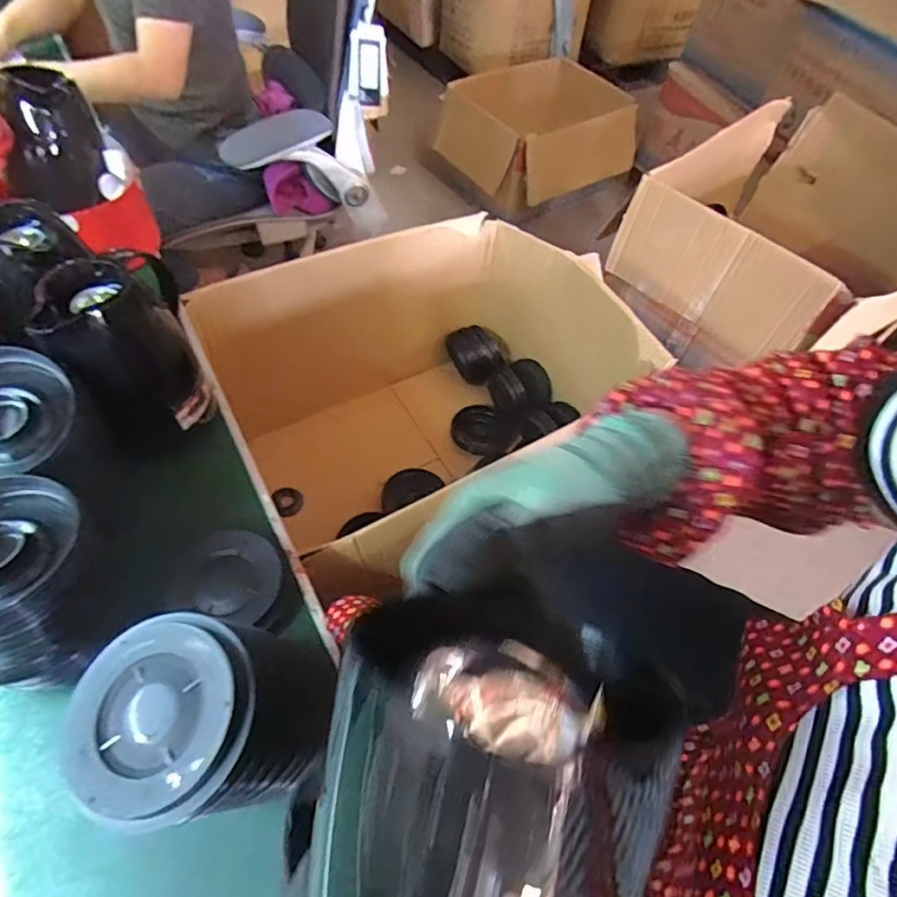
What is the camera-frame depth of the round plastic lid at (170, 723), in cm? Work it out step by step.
Edges: (164, 614), (163, 829)
Physical size across the view ≈ 13.3 cm
Size in pixels = √((164 - 163)² + (829 - 614)²) = 215 px
Focal length ≈ 550 px
Depth = focal length · physical size / size in pixels = 550 · 13.3 / 215 = 34.0 cm
